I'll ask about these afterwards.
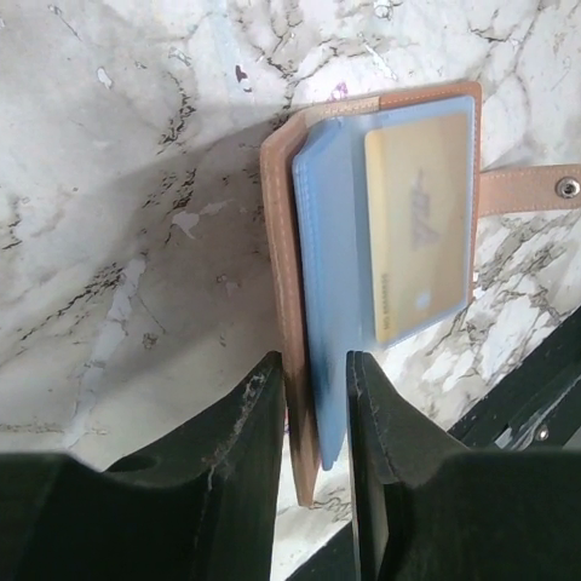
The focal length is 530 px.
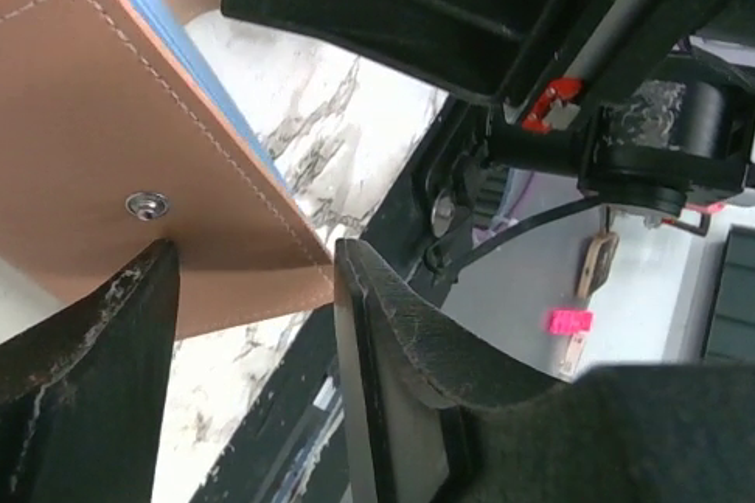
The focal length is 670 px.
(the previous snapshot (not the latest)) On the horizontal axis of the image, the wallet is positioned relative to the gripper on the right.
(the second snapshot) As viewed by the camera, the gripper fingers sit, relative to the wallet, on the right.
